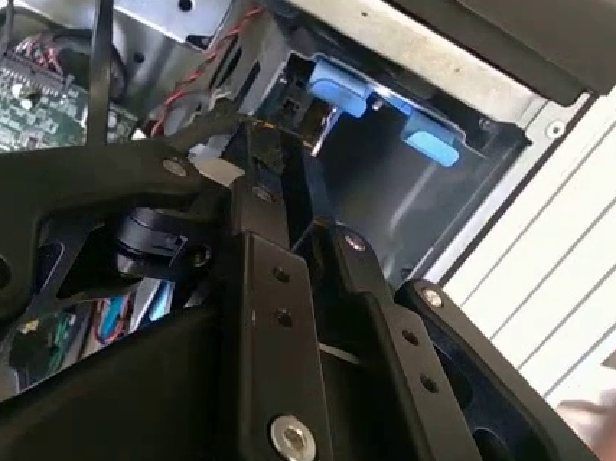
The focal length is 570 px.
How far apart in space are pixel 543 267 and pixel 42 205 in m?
0.38

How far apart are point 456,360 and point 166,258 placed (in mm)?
57

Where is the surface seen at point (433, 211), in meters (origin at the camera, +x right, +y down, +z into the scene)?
(0.041, -0.007, 0.192)

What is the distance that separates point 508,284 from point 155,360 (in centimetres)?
36.9

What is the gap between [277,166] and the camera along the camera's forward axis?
13.7 centimetres

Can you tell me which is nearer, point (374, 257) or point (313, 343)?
point (313, 343)

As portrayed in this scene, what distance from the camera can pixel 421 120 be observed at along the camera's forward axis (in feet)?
0.53

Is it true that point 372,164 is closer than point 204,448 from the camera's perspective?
No

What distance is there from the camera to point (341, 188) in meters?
0.25

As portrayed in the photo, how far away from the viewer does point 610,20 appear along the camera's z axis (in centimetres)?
13.9

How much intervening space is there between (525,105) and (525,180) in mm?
24

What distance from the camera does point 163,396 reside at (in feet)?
0.23

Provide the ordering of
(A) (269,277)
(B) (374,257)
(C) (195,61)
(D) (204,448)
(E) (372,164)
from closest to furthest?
(D) (204,448), (A) (269,277), (B) (374,257), (E) (372,164), (C) (195,61)

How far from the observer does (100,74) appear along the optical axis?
0.19 meters

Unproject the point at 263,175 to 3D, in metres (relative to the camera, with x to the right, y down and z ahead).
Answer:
(-0.010, -0.013, 0.128)

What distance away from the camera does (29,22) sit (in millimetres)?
261

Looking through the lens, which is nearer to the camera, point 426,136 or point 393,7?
point 393,7

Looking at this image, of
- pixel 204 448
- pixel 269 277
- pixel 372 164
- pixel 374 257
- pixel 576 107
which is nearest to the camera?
pixel 204 448

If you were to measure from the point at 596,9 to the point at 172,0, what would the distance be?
0.13 meters

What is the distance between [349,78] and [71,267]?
90 mm

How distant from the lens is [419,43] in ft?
0.44

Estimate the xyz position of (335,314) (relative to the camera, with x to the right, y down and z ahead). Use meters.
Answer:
(0.005, 0.016, 0.108)

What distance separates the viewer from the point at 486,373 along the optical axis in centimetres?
10.6
